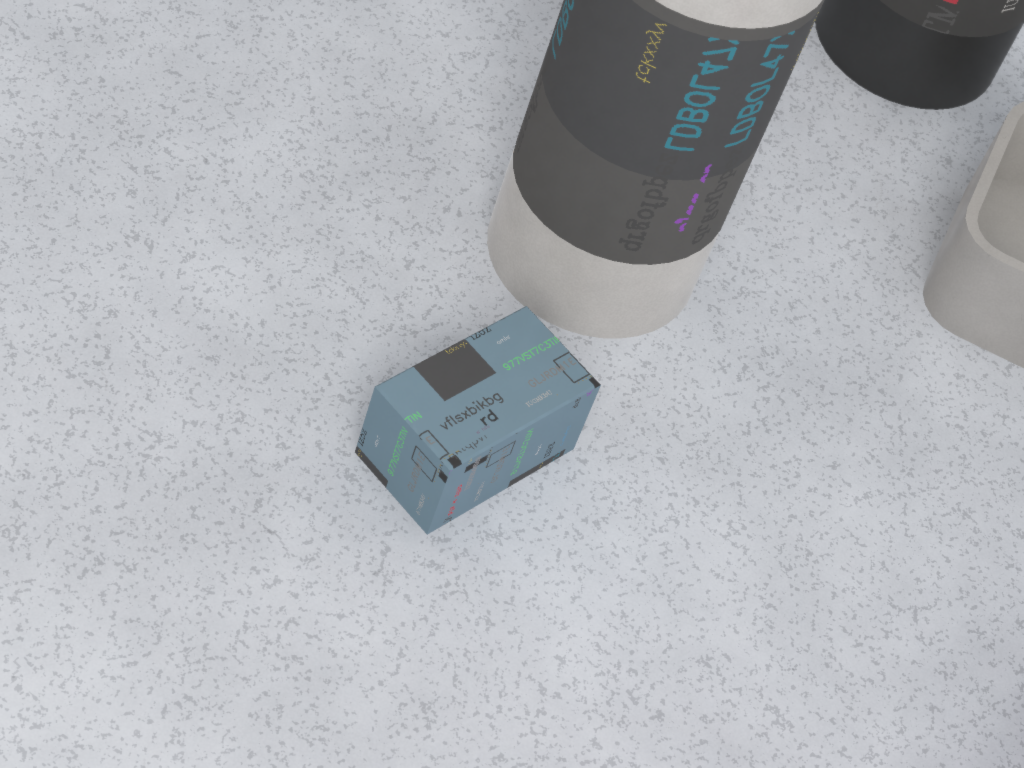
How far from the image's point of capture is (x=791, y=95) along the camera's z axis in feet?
3.042

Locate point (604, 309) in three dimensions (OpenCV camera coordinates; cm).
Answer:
(3.1, -2.5, 81.8)

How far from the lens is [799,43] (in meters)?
0.741

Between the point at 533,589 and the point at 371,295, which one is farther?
the point at 371,295

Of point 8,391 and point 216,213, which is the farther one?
point 216,213

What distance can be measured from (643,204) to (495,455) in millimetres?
96

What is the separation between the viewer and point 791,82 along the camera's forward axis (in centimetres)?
93.2

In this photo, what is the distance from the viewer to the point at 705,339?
0.841 m

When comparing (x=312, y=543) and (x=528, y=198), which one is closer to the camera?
(x=312, y=543)

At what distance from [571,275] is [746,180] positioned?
115 millimetres

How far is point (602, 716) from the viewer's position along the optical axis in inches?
29.06

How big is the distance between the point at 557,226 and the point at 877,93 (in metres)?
0.199

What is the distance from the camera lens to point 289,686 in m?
0.719

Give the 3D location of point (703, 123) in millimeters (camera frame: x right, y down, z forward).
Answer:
(59, -81, 748)

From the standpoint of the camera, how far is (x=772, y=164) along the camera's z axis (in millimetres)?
902

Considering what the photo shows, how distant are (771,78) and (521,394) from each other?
125 mm

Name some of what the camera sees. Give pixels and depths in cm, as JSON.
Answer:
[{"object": "box", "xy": [475, 418], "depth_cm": 74.9}]

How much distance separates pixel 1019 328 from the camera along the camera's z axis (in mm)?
855
